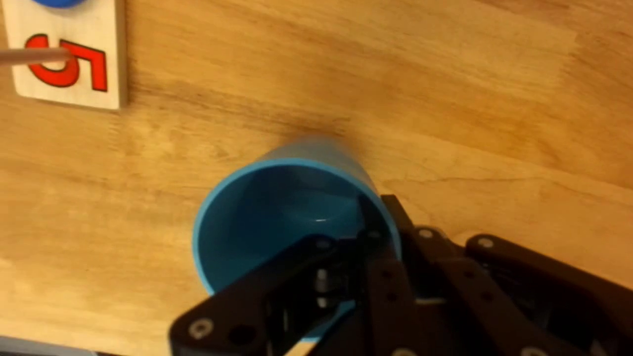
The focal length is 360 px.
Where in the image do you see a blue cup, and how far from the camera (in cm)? (296, 198), 22.4 cm
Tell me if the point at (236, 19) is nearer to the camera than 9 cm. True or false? False
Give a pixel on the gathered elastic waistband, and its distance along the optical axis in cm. I don't see a gathered elastic waistband.
